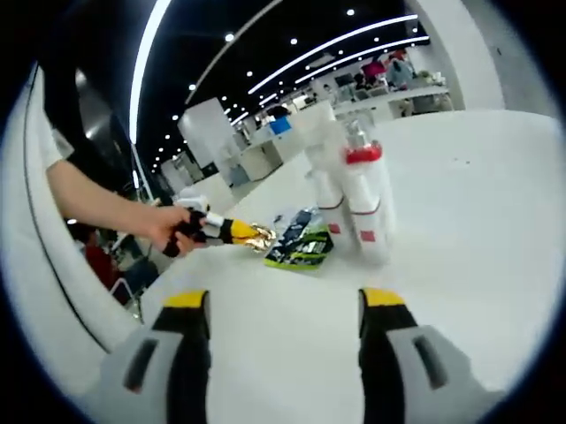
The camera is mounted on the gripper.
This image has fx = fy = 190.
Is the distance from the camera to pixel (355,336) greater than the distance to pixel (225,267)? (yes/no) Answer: no
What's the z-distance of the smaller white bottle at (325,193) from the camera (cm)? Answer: 19.6
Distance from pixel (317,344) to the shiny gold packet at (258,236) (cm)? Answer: 22.5
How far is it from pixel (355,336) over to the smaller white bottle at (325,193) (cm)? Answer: 15.2
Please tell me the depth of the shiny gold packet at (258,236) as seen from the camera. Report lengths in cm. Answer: 33.9
